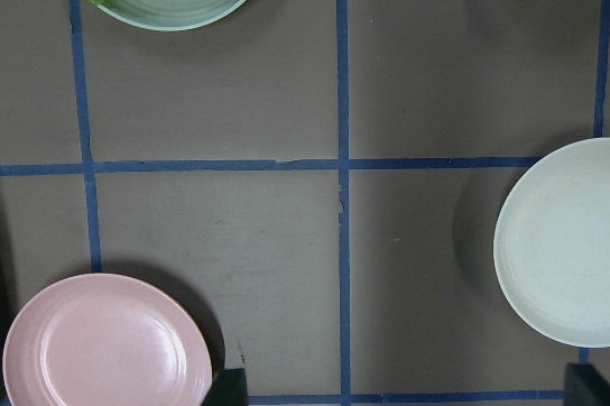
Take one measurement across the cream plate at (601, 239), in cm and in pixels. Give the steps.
Real span ≈ 20.2 cm
Edge pixels: (600, 138), (600, 345)
Span in the image = 345 - 138 = 207 px
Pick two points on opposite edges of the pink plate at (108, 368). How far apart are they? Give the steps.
Real span ≈ 19.5 cm
Edge pixels: (11, 401), (195, 326)
Span in the image = √((195 - 11)² + (401 - 326)²) = 199 px
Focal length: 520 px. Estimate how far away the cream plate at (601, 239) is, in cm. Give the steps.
Depth = focal length · real span / span in the image = 520 · 20.2 / 207 = 50.7 cm
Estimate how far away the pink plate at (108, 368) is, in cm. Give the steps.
Depth = focal length · real span / span in the image = 520 · 19.5 / 199 = 51.0 cm
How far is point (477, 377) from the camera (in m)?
0.530
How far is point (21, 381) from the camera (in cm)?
50.9
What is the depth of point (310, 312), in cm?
51.9
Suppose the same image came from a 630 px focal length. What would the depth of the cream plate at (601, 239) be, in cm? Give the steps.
Depth = focal length · real span / span in the image = 630 · 20.2 / 207 = 61.5 cm
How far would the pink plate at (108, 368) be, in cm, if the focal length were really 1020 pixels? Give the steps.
Depth = focal length · real span / span in the image = 1020 · 19.5 / 199 = 99.9 cm
